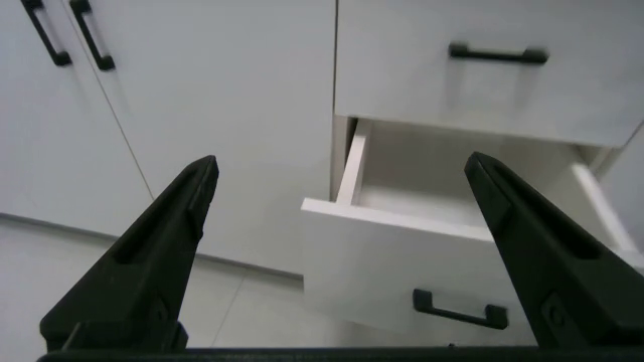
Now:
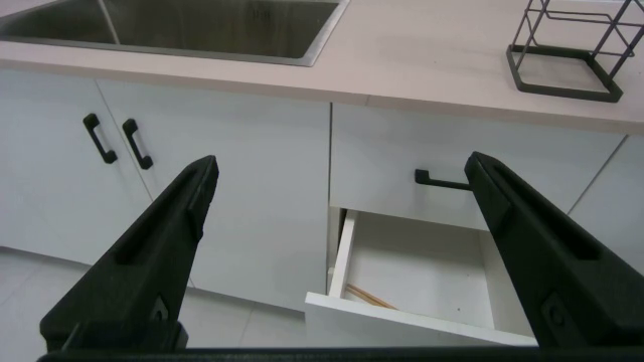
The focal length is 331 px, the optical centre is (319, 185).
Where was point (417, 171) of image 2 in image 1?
[452, 43]
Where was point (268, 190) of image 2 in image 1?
[257, 95]
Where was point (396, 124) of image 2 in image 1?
out of view
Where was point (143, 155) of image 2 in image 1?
[102, 53]
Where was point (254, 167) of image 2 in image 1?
[238, 59]
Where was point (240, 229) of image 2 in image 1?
[225, 160]
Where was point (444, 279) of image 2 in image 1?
[476, 219]
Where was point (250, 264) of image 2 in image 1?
[238, 212]
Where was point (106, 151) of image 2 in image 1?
[56, 50]
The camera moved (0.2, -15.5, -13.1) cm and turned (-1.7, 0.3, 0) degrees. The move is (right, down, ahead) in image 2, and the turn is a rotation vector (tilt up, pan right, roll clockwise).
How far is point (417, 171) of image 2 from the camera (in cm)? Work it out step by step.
Same point in image 1: (452, 43)
Lens distortion: small
Without the rotation = (452, 43) rotated by (1.7, -0.3, 0) degrees = (452, 32)
Shift in y = 32 - 171 = -139 px
Pixels from centre = 32 - 185 = -153 px
Depth = (focal length × move down - pixels from centre × move ahead) / shift = (331 × (-15.5) - (-153) × (-13.1)) / (-139) = (-5130.5 - 2004.3) / (-139) = -7134.8 / (-139) = 51.3 cm
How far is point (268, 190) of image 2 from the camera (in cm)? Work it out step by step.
Same point in image 1: (257, 95)
Lens distortion: small
Without the rotation = (257, 95) rotated by (1.7, -0.3, 0) degrees = (255, 84)
Shift in y = 84 - 190 = -106 px
Pixels from centre = 84 - 185 = -101 px
Depth = (focal length × move down - pixels from centre × move ahead) / shift = (331 × (-15.5) - (-101) × (-13.1)) / (-106) = (-5130.5 - 1323.1) / (-106) = -6453.6 / (-106) = 60.9 cm
